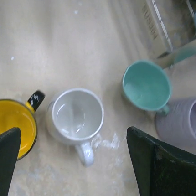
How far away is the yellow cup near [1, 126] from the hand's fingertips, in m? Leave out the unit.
0.192
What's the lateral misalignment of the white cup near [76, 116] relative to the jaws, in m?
0.005 right
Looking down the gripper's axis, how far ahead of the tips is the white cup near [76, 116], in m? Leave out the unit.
0.129
